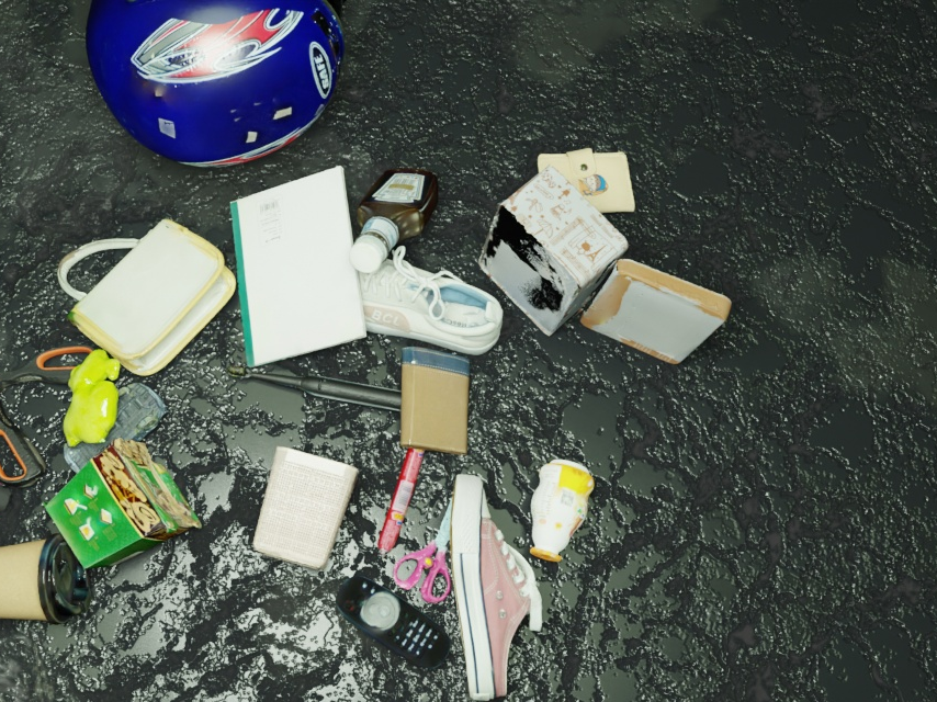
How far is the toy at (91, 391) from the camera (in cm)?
107.9
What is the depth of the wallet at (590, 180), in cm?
124.9
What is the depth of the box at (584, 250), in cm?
113.2
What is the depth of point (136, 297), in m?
1.113
